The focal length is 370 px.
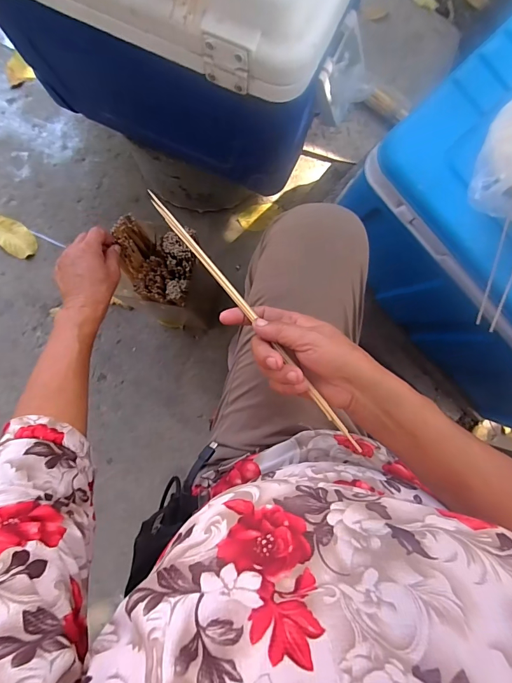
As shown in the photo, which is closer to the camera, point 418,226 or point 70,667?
point 70,667

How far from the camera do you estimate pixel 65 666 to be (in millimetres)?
186

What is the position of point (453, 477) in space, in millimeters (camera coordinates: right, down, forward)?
(164, 114, 305)

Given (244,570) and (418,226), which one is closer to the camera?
(244,570)

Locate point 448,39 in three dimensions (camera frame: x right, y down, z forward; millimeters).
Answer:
(507, -798, 967)

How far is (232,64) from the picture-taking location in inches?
15.86

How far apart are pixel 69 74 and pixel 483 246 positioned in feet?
2.145

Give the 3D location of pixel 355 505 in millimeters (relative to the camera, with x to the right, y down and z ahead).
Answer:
(70, 115, 257)

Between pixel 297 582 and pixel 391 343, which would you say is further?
pixel 391 343

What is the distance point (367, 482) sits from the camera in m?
0.324

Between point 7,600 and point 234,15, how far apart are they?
52.5 cm

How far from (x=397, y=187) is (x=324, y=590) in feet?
1.363

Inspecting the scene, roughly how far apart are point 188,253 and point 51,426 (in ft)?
1.097

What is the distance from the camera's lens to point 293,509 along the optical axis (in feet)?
0.821

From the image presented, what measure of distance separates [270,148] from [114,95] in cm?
26.3

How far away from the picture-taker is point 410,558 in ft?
0.732

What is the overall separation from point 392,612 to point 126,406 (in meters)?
0.764

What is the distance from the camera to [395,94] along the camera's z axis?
33.93 inches

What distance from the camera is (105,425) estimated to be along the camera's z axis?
0.850 metres

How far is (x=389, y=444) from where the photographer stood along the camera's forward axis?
0.327 m

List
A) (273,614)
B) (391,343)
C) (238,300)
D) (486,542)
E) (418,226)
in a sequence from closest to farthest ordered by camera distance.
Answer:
1. (273,614)
2. (486,542)
3. (238,300)
4. (418,226)
5. (391,343)

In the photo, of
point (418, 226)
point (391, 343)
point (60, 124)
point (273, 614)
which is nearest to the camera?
point (273, 614)

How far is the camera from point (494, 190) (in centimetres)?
36.2
